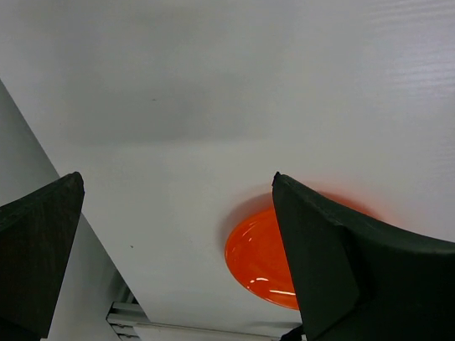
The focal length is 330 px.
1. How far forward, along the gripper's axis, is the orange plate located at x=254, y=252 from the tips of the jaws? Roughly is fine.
0.03 meters along the approach axis.
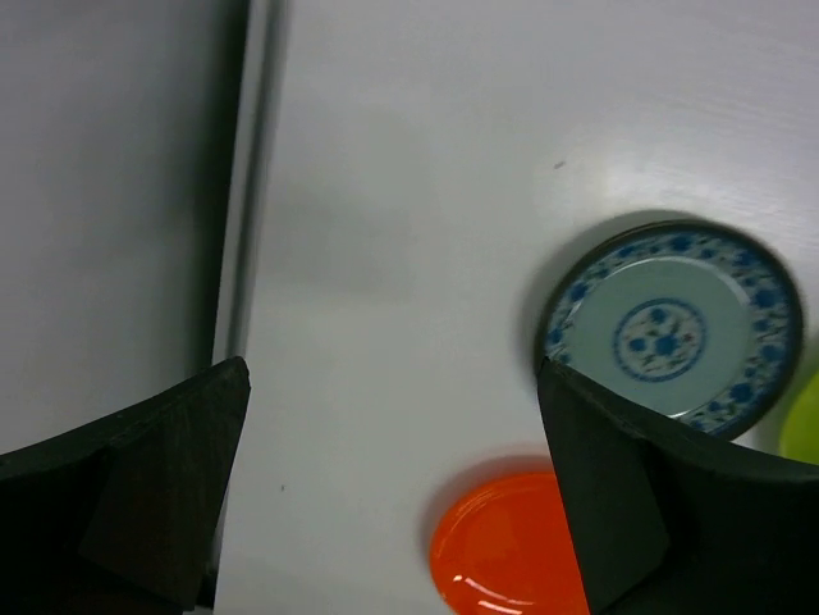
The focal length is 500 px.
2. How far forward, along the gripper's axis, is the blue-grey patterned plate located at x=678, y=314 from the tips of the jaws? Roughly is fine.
0.10 meters along the approach axis.
